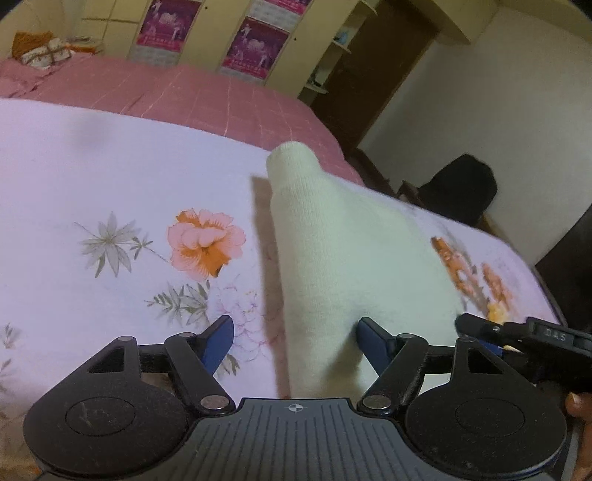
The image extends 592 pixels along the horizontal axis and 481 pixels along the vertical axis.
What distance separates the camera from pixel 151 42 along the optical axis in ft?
4.338

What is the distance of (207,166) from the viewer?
239 millimetres

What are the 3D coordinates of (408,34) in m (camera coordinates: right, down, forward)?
(1.151, -2.282, 1.969)

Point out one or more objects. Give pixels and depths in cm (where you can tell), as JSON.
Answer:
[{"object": "pink quilt", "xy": [185, 92], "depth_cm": 93.2}, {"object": "flowered sheet", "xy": [111, 185], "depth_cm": 17.6}, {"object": "dark chair", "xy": [458, 192], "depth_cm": 189.4}, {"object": "cream knitted garment", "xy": [347, 255]}]

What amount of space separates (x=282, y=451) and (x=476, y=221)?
2.253 metres

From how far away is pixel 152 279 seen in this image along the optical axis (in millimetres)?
154

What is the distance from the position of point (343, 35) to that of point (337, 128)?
1092mm

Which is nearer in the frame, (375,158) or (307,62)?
(307,62)

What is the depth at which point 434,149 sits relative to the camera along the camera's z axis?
225.6 cm

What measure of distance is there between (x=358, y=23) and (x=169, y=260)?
9.204ft

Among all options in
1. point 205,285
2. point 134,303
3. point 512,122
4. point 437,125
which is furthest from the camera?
point 437,125

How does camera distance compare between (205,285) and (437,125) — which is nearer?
(205,285)

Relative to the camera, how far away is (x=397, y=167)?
2649 mm

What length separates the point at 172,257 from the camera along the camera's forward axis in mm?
171

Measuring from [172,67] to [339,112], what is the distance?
1.946m

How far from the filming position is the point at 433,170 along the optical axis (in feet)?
7.462

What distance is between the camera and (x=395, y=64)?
2.262m

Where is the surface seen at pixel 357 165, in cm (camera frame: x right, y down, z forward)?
(69.4, -103.7, 296.3)
